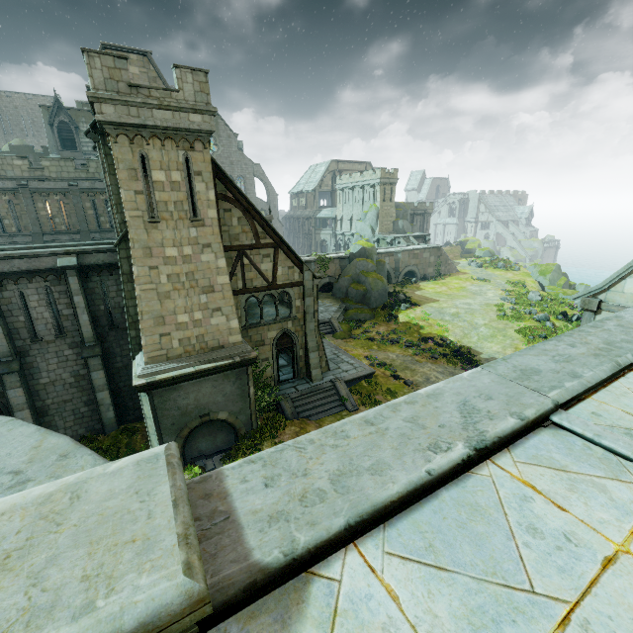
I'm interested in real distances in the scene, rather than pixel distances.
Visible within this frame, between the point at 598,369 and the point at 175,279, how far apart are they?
13892 mm

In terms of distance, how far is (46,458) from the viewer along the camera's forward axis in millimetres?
2125

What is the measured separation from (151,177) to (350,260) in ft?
102

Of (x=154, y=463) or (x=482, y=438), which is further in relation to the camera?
(x=482, y=438)

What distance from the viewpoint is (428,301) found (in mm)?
37594

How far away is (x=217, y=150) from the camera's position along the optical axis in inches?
2387

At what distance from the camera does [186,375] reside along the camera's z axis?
14.0 metres

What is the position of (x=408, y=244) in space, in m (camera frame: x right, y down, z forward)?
(15.15, -11.75, 51.84)

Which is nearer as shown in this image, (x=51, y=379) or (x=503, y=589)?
(x=503, y=589)

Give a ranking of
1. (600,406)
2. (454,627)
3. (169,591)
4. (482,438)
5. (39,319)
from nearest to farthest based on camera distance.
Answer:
(169,591)
(454,627)
(482,438)
(600,406)
(39,319)

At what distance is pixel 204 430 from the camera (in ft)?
51.8

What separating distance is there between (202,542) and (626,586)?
1983 millimetres

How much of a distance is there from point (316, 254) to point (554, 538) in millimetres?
42537

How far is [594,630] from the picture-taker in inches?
51.4

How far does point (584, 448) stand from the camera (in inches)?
89.6

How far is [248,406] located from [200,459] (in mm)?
3512

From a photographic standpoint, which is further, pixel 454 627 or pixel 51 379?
pixel 51 379

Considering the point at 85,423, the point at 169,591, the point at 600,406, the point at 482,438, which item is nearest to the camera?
the point at 169,591

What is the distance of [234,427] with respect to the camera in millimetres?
16250

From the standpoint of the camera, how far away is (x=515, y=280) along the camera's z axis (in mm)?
46906

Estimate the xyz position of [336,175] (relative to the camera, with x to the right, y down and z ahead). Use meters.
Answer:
(4.42, -30.70, 68.94)

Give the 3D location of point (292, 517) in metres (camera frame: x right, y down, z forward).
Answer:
(-0.13, 1.05, 1.64)

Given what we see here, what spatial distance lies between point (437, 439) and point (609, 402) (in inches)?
70.2
